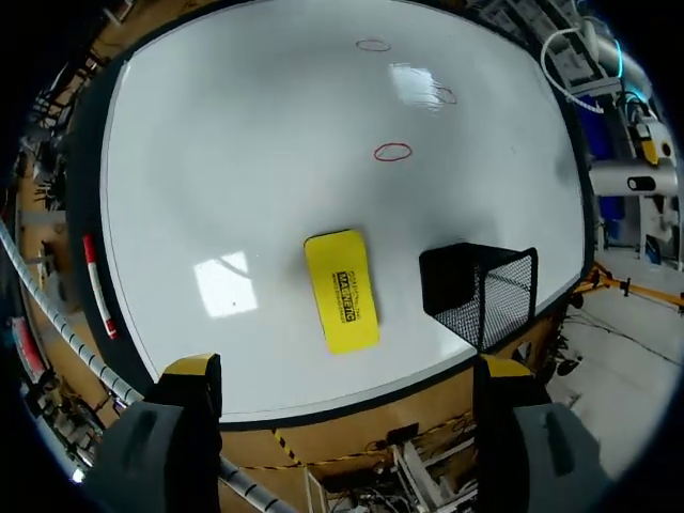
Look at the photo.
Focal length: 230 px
What width must the gripper clear to close on the yellow eraser at (336,255)? Answer in a sentence. Answer: The physical width of the yellow eraser at (336,255) comes out to 4.7 centimeters.
Say the depth of the yellow eraser at (336,255). Answer in a sentence. Answer: Looking through the camera, the yellow eraser at (336,255) is about 18.3 centimeters away.
